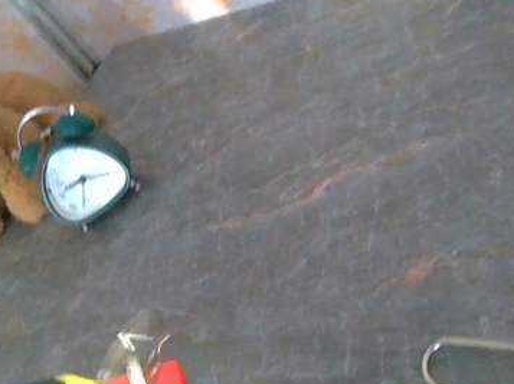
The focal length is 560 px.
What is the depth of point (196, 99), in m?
0.600
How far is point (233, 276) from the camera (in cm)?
41.8
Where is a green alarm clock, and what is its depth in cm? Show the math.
Location: (85, 176)
Endpoints: (40, 184), (105, 133)
Span in pixels = √((105 − 40)² + (184 − 133)²) = 83 px
Real span ≈ 7.5 cm
Distance from the camera = focal length × real span ÷ span in pixels = 560 × 7.5 ÷ 83 = 50.6 cm
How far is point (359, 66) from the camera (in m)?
0.488
